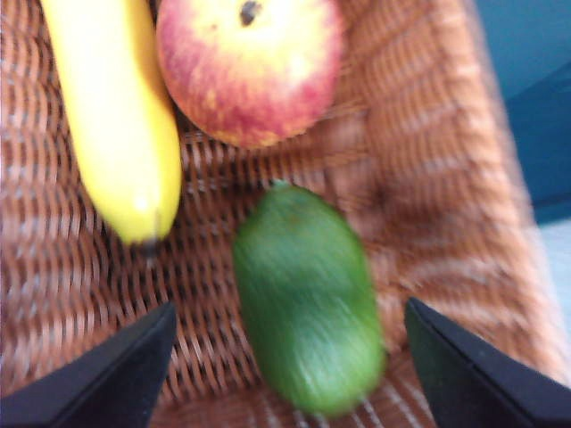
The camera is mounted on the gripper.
Operator: Can you confirm the jaws are lined up with the wicker basket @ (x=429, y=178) to within 3.1cm?
A. Yes
B. No
Robot: B. No
Operator: Which direction, left or right, aligns the end effector with the red-yellow apple?
A. left
B. right
Robot: A. left
Operator: Camera-to-red-yellow apple range?
A. 3.5cm
B. 6.8cm
C. 13.5cm
Robot: C. 13.5cm
Operator: what sideways move puts the gripper in line with the yellow banana?
A. left 6.6cm
B. right 6.6cm
Robot: A. left 6.6cm
Operator: How much do I need to move up or down, in my own frame, to center the gripper on the red-yellow apple?
A. up 7.0cm
B. down 7.0cm
Robot: A. up 7.0cm
Operator: Relative to my fingertips, how far to the side is the avocado?
Robot: Right 0.4cm
